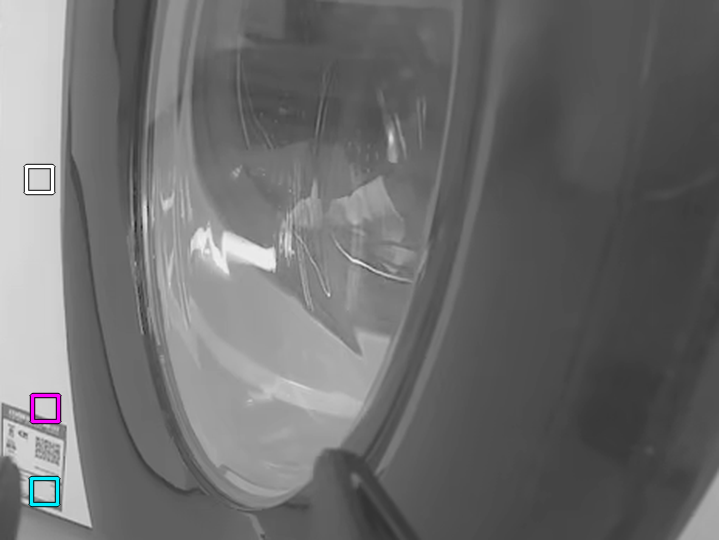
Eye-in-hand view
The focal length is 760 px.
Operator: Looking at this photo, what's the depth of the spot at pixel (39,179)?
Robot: 532 mm
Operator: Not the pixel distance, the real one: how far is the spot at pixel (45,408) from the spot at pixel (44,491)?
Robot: 96 mm
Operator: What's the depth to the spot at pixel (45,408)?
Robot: 620 mm
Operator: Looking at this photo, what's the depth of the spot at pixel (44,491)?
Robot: 655 mm
